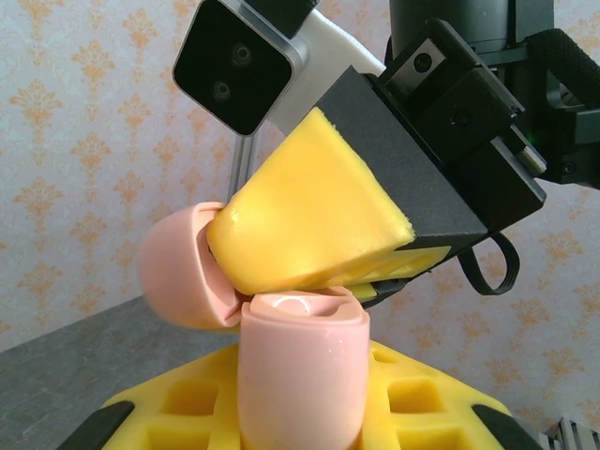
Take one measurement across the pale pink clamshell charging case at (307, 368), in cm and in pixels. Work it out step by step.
Real span ≈ 2.0 cm
Endpoints: (238, 368), (367, 368)
Apparent span = 367 − 238 = 129 px
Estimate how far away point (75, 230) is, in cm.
55.8
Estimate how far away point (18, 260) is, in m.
0.50
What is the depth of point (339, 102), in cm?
8.1
